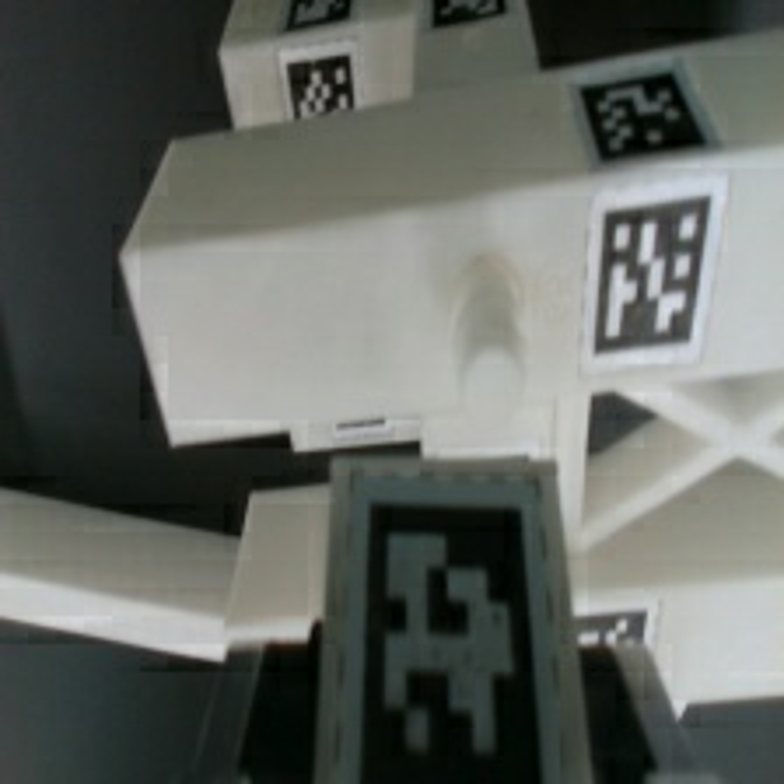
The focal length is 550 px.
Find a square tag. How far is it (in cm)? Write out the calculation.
Position in the image: (652, 250)
Edge pixels: (590, 270), (712, 278)
Size in pixels = sqrt((712 - 590)^2 + (278 - 270)^2) = 122 px
Actual size ≈ 2.4 cm
Distance = focal length * actual size / size in pixels = 550 * 2.4 / 122 = 10.8 cm
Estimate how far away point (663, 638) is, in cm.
15.1
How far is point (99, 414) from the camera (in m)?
0.27
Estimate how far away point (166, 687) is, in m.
0.34
